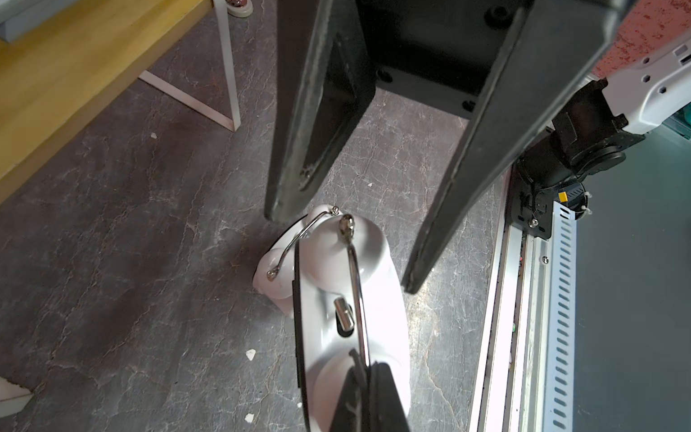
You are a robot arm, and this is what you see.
How far is point [656, 405] from where the picture was taken, in mm?
Answer: 370 millimetres.
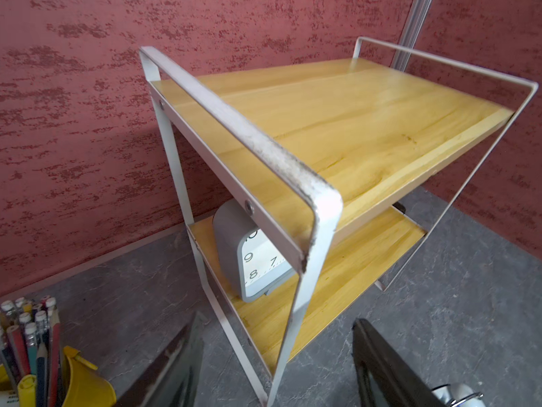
How far is point [441, 264] from where the picture was taken, in mm?
Answer: 499 millimetres.
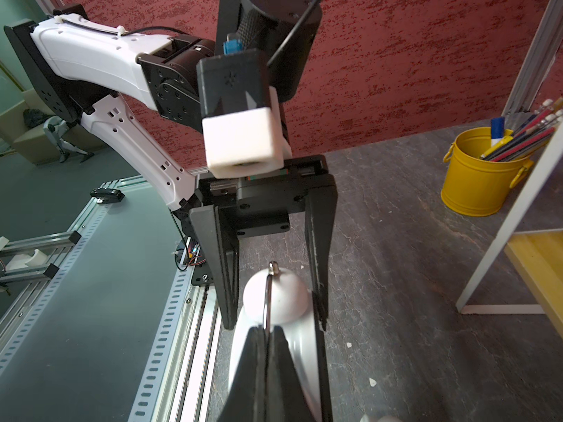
How far is point [457, 51] from where the picture was taken, in mm?
Answer: 569 millimetres.
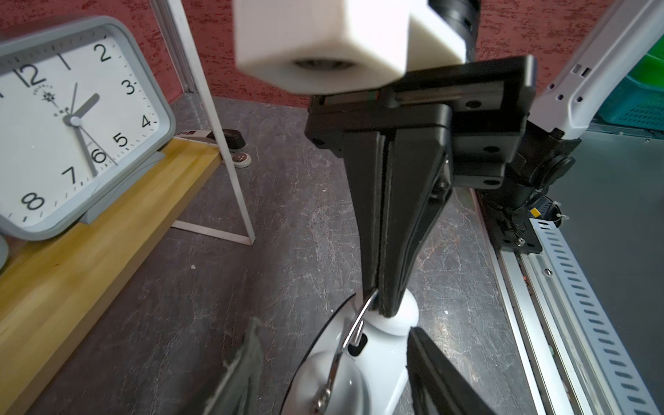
How far is point [610, 339] from where the picture was taken, in mm?
Answer: 305 millimetres.
